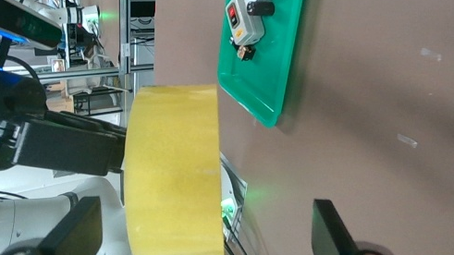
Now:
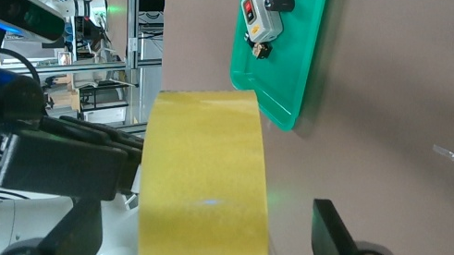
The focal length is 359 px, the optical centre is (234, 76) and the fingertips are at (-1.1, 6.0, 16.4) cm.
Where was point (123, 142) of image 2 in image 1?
[114, 131]
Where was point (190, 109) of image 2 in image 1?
[168, 98]
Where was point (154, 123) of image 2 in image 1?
[137, 110]
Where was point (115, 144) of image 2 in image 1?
[107, 132]
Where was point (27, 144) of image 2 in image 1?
[37, 130]
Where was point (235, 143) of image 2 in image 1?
[206, 127]
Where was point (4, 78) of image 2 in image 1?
[12, 79]
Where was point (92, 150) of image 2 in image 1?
[88, 134]
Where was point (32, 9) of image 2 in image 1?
[35, 21]
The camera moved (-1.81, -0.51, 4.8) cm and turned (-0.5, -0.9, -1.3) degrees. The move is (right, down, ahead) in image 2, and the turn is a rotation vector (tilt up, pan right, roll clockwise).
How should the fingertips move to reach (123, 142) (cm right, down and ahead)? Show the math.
In image 1: (114, 131)
Lens distortion: small
With the camera's turn undone = (114, 131) rotated by (0.5, 0.9, 1.3) degrees = (119, 125)
Shift in y = 125 − 142 = -17 px
Pixels from centre = 125 − 76 = 49 px
Depth = (focal length × move down − pixels from centre × move ahead) ÷ shift = (359 × (-0.51) − 49 × 4.8) ÷ (-17) = (-183.09 − 235.2) ÷ (-17) = -418.29 ÷ (-17) = 24.6 cm
Right of the camera = (x − centre x) × depth ÷ focal length = (123 − 234) × 24.6 ÷ 359 = -7.6 cm
Down from the camera = (y − centre y) × depth ÷ focal length = (142 − 76) × 24.6 ÷ 359 = 4.5 cm
From the fingertips = (right, down, depth) − fingertips = (-7.6, 4.5, 24.6) − (-1.1, 6.0, 16.4) = (-6.5, -1.5, 8.2) cm
Between the fingers? no
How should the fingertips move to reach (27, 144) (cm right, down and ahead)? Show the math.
In image 1: (37, 130)
Lens distortion: small
With the camera's turn undone = (37, 130) rotated by (0.5, 0.9, 1.3) degrees = (43, 122)
Shift in y = 122 − 144 = -22 px
Pixels from centre = 122 − 76 = 46 px
Depth = (focal length × move down − pixels from centre × move ahead) ÷ shift = (359 × (-0.51) − 46 × 4.8) ÷ (-22) = (-183.09 − 220.8) ÷ (-22) = -403.89 ÷ (-22) = 18.4 cm
Right of the camera = (x − centre x) × depth ÷ focal length = (27 − 234) × 18.4 ÷ 359 = -10.6 cm
Down from the camera = (y − centre y) × depth ÷ focal length = (144 − 76) × 18.4 ÷ 359 = 3.5 cm
From the fingertips = (right, down, depth) − fingertips = (-10.6, 3.5, 18.4) − (-1.1, 6.0, 16.4) = (-9.5, -2.5, 2.0) cm
Between the fingers? no
